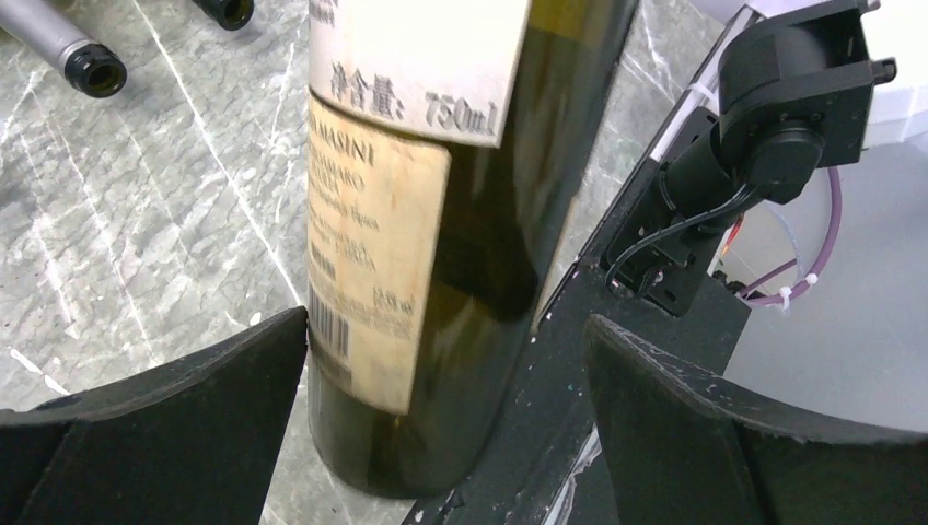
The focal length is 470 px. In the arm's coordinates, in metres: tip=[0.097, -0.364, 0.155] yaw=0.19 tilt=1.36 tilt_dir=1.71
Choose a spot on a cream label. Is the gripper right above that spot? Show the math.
Cream label: at (373, 252)
Spot straight below the gripper: (443, 320)
Error right in the image ≈ -0.026 m
Error up in the image ≈ -0.001 m
Image right, in the arm's axes = (cos(yaw), sin(yaw)) = (cos(0.19), sin(0.19)) = (0.982, 0.189)
Image up, in the arm's axes = (-sin(yaw), cos(yaw)) = (-0.189, 0.982)
Move = error right × image right + error up × image up = -0.026 × (0.982, 0.189) + (-0.001) × (-0.189, 0.982) = (-0.025, -0.006) m
Goal = tip + move = (0.097, -0.364) + (-0.025, -0.006) = (0.072, -0.370) m
Length of the move = √((-0.025)² + (-0.006)²) = 0.026 m
Lined up (within 0.02 m)? 0.026 ≥ 0.02, so no
